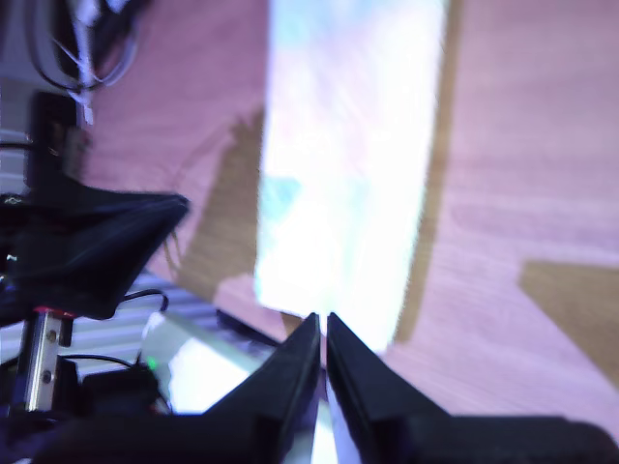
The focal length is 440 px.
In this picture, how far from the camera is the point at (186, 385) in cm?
41.6

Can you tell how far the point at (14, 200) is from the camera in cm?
23.9

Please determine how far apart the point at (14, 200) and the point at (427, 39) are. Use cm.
23.1

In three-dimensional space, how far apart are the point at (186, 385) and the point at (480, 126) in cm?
35.6

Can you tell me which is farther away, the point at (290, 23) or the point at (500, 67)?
point at (290, 23)

